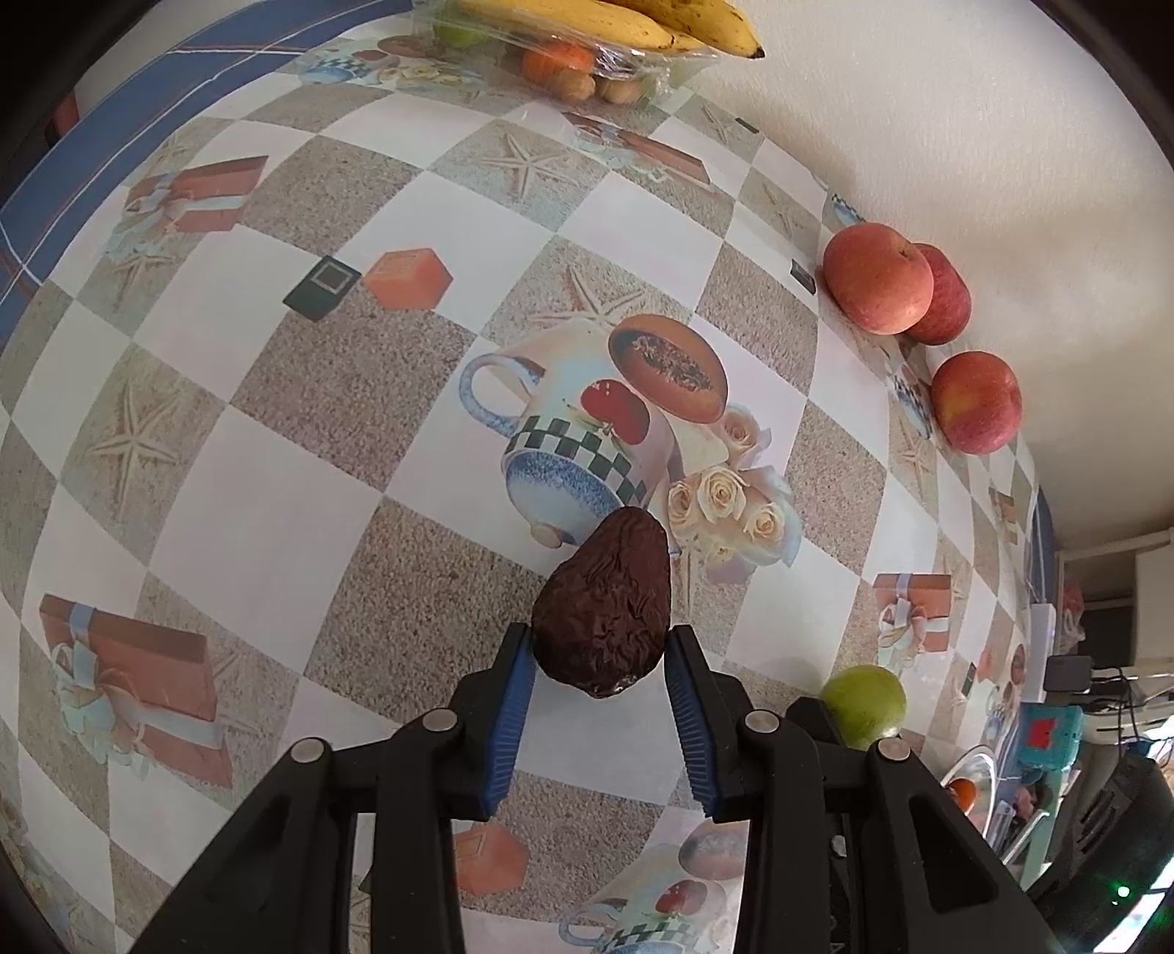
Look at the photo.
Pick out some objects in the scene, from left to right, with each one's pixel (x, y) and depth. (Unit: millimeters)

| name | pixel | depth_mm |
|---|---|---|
| red tomato | [611, 401] | 151 |
| red apple | [880, 280] | 183 |
| red apple | [949, 312] | 215 |

